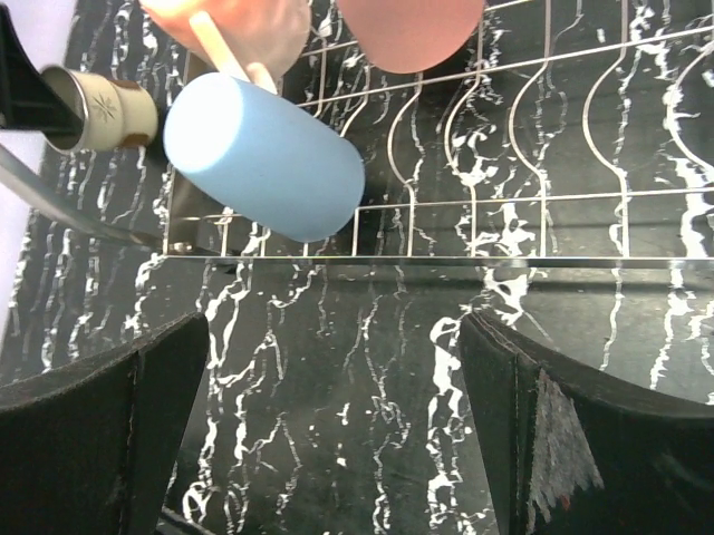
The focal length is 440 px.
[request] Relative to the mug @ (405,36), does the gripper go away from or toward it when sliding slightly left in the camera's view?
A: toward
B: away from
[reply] B
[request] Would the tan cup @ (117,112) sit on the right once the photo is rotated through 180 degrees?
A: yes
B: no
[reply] A
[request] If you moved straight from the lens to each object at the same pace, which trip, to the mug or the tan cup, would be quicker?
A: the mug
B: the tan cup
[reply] A
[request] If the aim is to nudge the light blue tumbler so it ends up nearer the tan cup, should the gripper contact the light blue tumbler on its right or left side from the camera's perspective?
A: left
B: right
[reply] B
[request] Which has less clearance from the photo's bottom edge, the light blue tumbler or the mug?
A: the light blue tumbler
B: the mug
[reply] A
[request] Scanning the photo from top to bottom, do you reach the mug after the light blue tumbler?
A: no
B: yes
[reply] A
